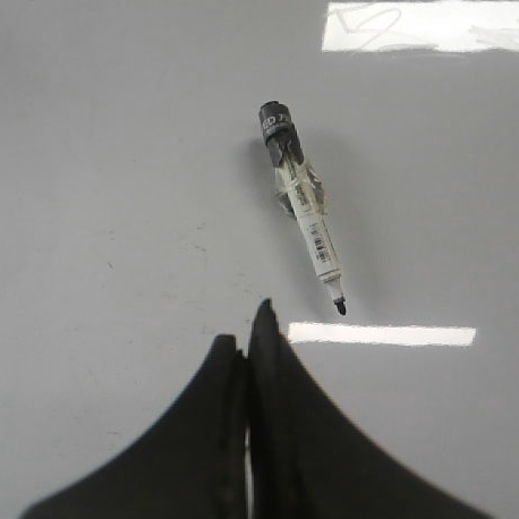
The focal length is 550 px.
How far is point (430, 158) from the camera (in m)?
0.366
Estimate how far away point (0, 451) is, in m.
0.325
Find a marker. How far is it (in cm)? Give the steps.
Location: (300, 193)
Edge pixels: (278, 102), (322, 281)
Span in the image = √((322 − 278)² + (281 − 102)²) = 184 px
True span ≈ 11.3 cm
Distance = focal length × true span / span in the image = 550 × 11.3 / 184 = 33.8 cm
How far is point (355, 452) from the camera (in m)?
0.076
